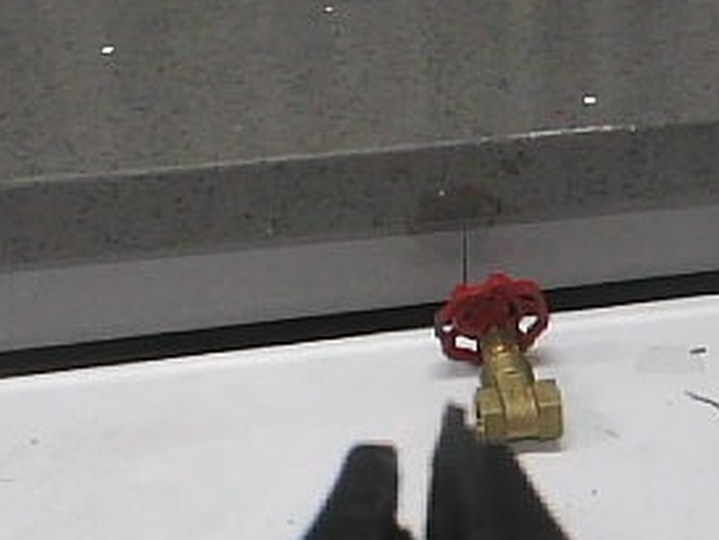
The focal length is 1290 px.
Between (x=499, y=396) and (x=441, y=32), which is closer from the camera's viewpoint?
(x=499, y=396)

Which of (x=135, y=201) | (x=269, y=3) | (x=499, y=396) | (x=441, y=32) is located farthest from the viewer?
(x=269, y=3)

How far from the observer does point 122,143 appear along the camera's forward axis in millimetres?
586

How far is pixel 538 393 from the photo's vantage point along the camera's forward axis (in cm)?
52.6

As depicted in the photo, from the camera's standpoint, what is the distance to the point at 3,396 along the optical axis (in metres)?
0.588

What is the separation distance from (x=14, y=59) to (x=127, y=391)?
20.6 centimetres

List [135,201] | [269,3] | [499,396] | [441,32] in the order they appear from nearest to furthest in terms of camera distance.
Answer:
[499,396], [135,201], [441,32], [269,3]

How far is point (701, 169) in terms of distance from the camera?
58.8 centimetres

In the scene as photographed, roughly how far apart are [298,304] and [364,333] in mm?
35

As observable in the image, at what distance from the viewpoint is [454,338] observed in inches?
22.57

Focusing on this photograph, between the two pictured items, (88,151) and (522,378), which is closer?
(522,378)

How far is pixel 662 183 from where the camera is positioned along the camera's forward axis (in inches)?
23.28

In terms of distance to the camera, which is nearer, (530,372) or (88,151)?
(530,372)

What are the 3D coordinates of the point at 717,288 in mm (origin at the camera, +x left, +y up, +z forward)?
(-177, -9, 629)

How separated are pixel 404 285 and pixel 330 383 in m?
0.062

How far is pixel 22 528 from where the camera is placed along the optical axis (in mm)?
510

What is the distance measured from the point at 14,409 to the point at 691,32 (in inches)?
15.18

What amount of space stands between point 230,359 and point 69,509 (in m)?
0.113

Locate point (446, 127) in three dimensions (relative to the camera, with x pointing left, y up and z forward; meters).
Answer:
(-0.040, 0.065, 0.584)

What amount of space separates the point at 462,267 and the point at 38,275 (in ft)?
0.629

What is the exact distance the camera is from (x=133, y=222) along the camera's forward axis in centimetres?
57.2

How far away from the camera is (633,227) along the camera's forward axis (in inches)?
23.92

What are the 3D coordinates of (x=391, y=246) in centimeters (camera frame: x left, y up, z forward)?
(-1.5, 1.1, 59.6)
